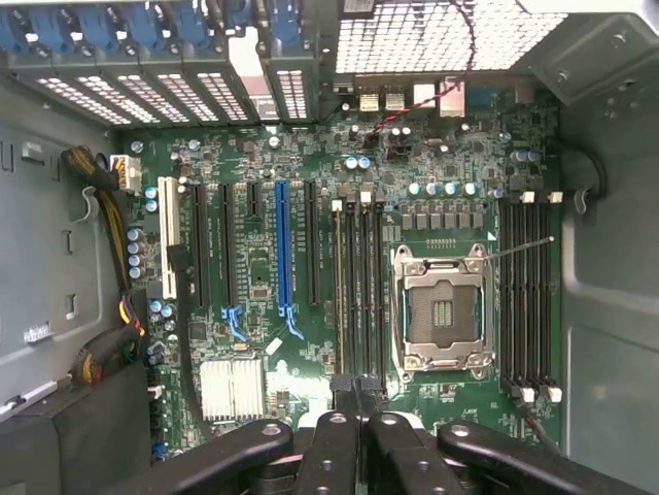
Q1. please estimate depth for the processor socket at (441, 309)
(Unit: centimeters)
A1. 30.1 cm.

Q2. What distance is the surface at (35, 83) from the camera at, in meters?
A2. 0.204 m.

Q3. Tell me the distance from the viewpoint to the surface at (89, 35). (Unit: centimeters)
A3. 17.4 cm.

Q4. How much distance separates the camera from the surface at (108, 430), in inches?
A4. 8.9 in.

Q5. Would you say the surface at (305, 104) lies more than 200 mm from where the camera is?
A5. Yes.

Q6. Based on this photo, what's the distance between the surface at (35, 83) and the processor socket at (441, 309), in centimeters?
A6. 28.3 cm.

